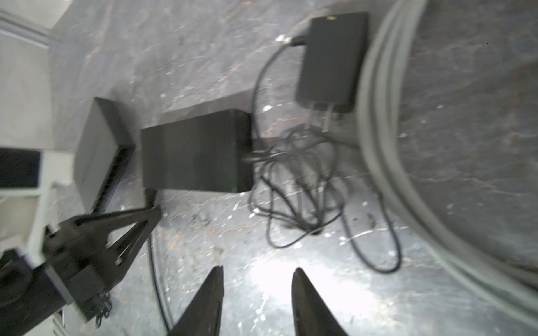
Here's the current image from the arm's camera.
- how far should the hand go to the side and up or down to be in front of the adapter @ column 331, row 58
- 5 centimeters to the right and 9 centimeters up to line up with the adapter @ column 331, row 58.
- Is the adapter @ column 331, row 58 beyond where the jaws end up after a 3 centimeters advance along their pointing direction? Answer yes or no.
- yes
